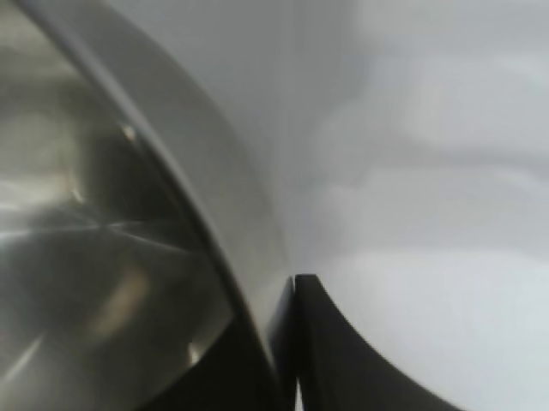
### I'd like to know the distance between pixel <423, 145> and pixel <377, 371>. (Unit: centimetres) Answer in JSON.
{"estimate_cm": 14.0}

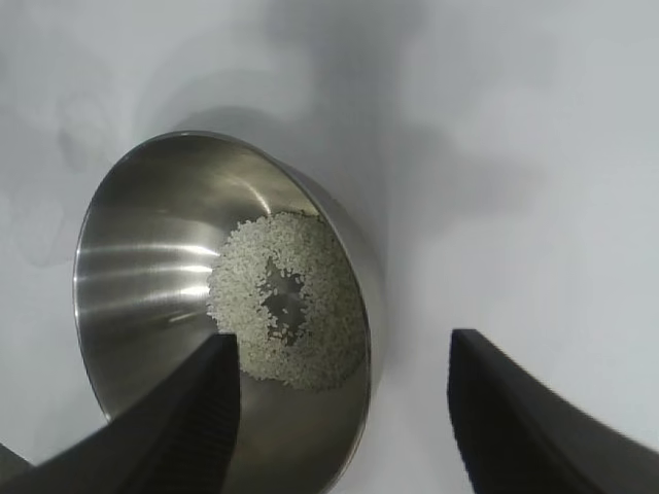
### I'd like to know the distance between pixel <630, 190> and pixel <480, 27>. (Unit: centimetres) Answer in JSON.
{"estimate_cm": 7.5}

